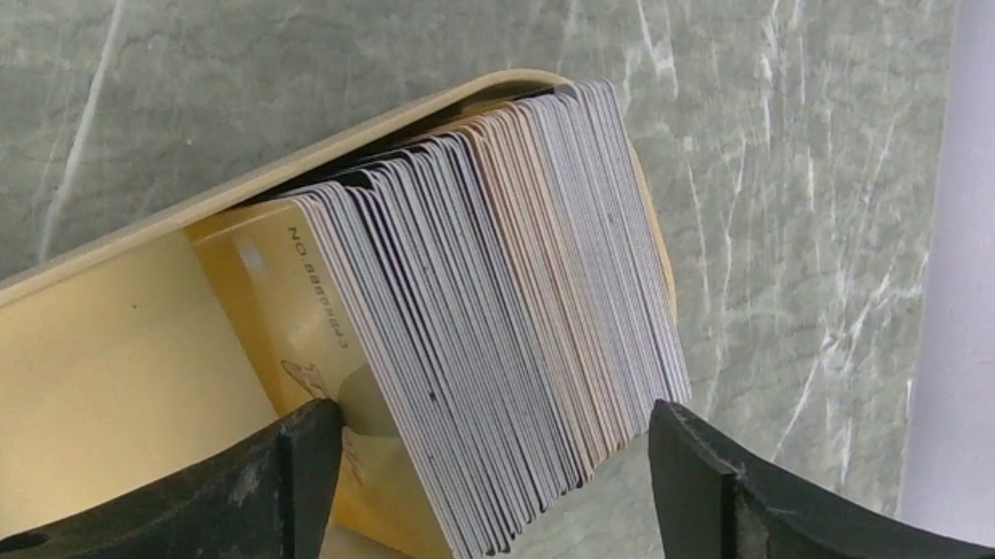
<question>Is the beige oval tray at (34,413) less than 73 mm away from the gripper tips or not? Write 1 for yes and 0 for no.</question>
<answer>0</answer>
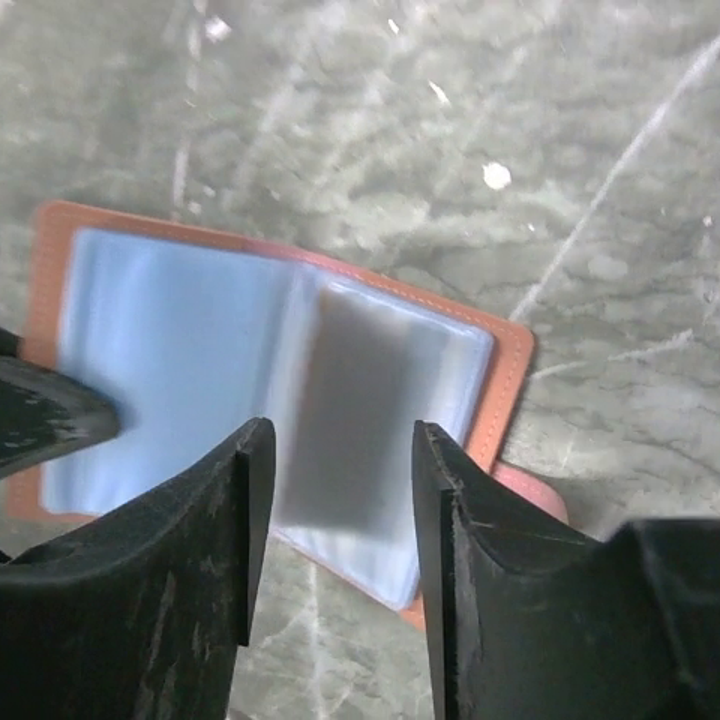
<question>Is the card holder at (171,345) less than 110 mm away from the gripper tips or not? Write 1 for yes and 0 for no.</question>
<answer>1</answer>
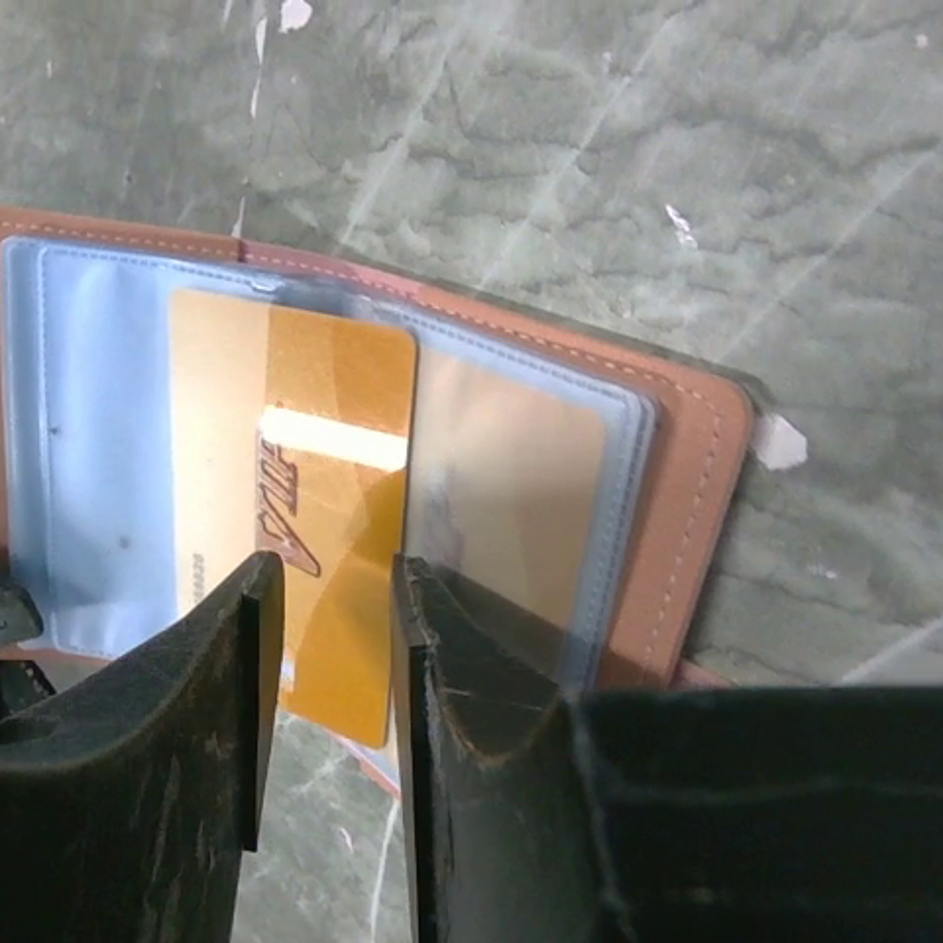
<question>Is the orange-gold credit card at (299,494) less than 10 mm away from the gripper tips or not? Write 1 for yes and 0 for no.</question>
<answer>0</answer>
